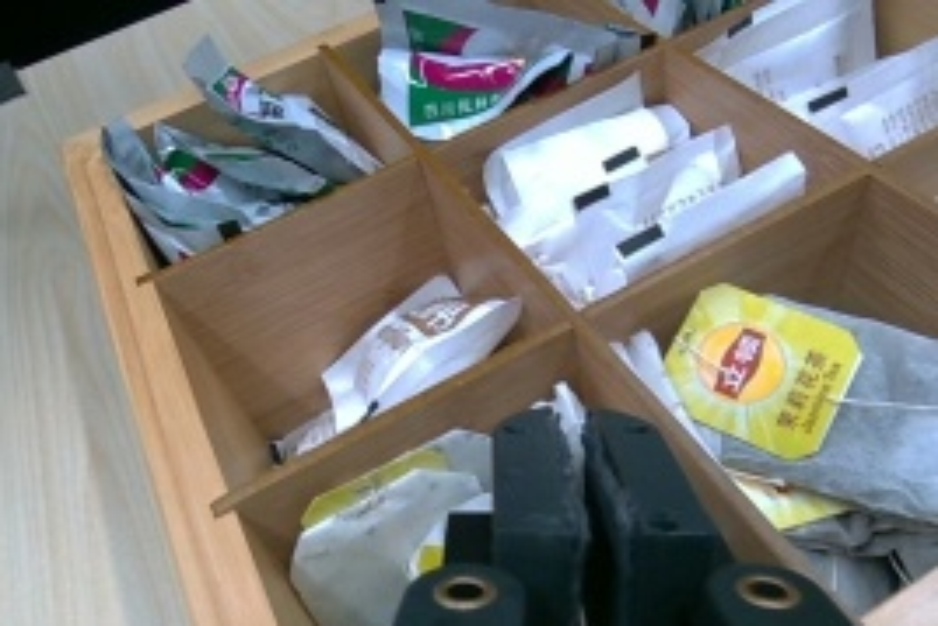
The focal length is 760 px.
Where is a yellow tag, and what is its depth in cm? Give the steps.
Position in the image: (764, 361)
Edge pixels: (680, 335), (834, 402)
Span in the image = √((834 - 680)² + (402 - 335)²) = 168 px
Real span ≈ 3.0 cm
Distance = focal length × real span / span in the image = 760 × 3.0 / 168 = 13.6 cm
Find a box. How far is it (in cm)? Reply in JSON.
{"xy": [232, 323], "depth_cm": 18.5}
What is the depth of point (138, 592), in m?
0.209
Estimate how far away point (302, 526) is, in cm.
13.6
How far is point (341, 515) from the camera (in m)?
0.135
